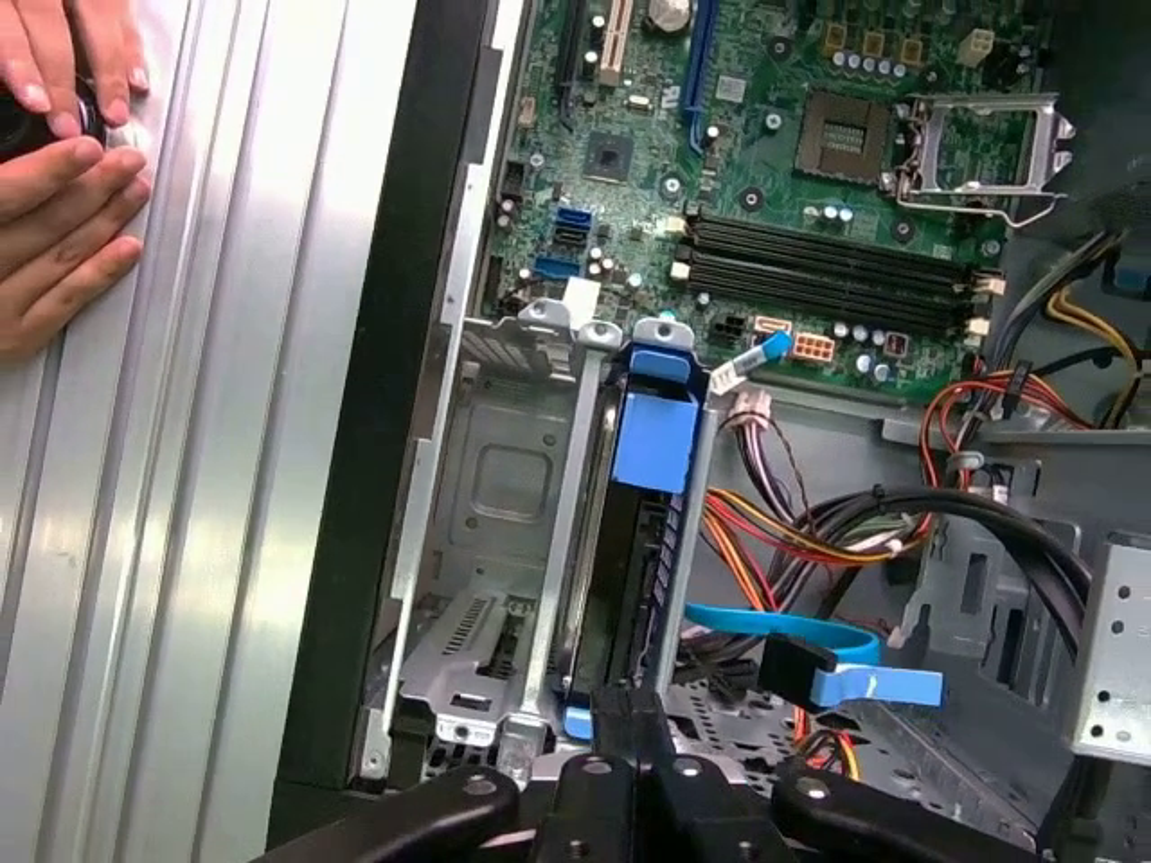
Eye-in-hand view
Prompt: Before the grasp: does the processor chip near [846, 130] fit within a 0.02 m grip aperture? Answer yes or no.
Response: no

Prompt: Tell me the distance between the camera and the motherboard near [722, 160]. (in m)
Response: 0.340 m

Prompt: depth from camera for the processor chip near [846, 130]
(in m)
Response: 0.339 m

